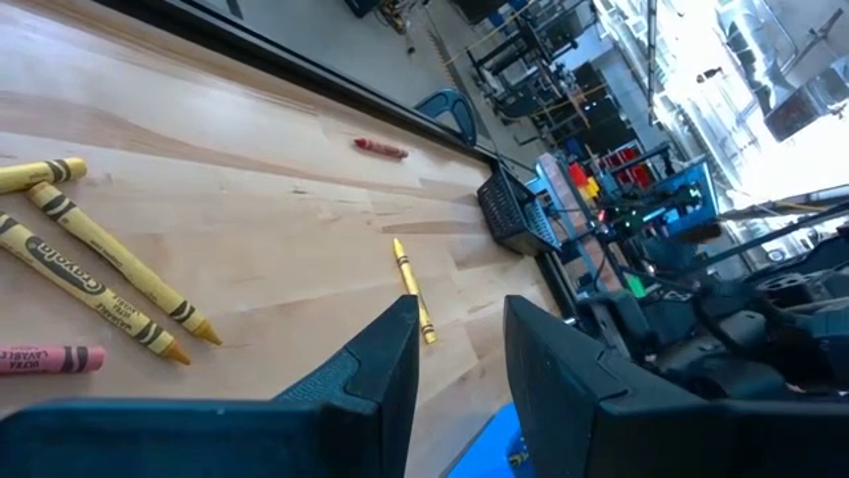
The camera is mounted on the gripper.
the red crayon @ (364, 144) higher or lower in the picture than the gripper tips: higher
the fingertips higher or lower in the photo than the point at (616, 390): higher
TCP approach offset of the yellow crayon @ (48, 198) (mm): 63
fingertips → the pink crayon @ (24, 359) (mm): 143
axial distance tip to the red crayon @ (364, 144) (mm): 322
